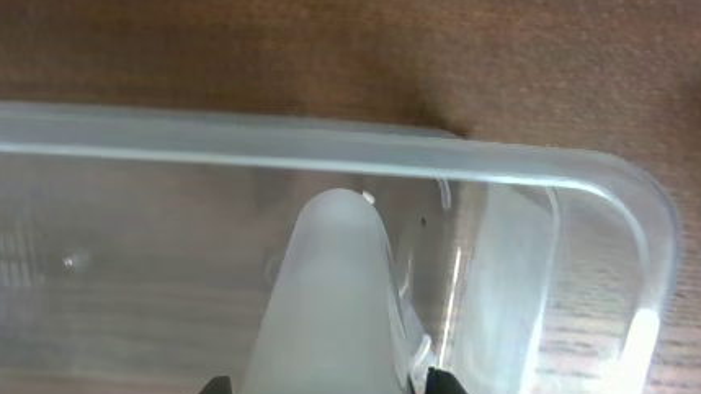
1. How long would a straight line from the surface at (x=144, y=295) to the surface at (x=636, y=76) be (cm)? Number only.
20.1
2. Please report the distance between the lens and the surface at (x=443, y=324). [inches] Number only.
8.6
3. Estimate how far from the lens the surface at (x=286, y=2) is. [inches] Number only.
7.1
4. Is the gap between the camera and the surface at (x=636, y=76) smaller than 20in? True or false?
True
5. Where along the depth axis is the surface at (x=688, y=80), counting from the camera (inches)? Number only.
7.8
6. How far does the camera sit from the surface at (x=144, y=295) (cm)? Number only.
20.6
